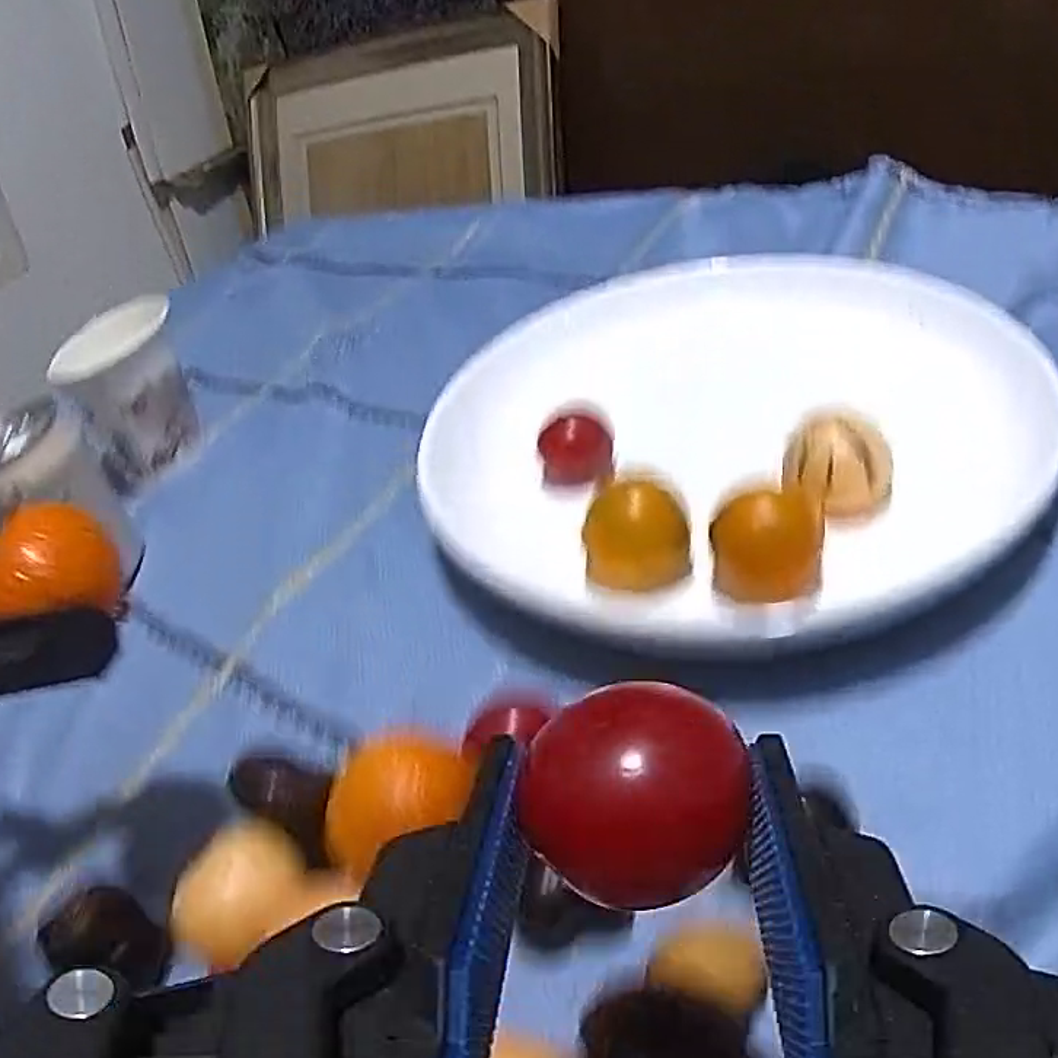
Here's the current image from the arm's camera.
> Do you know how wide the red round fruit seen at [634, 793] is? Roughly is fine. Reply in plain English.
28mm
